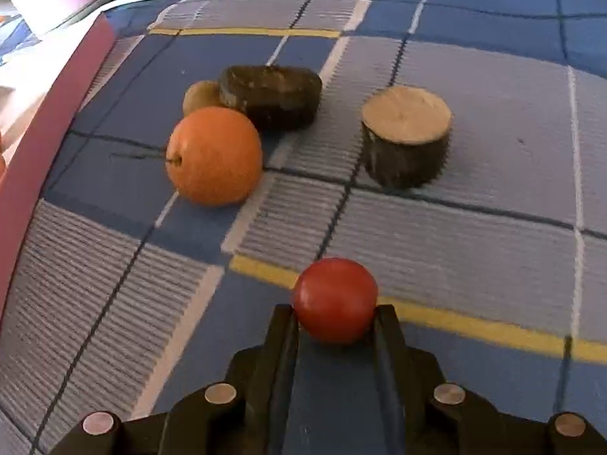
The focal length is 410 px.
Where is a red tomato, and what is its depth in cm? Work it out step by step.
Pixel: (336, 294)
Edges: (292, 300), (376, 300)
Apparent size = 376 - 292 = 84 px
Physical size ≈ 2.4 cm
Depth = focal length · physical size / apparent size = 410 · 2.4 / 84 = 11.7 cm
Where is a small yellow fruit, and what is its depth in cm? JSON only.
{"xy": [201, 95], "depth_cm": 18.1}
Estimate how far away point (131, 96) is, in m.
0.230
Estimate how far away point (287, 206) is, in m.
0.162
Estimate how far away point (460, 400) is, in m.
0.073
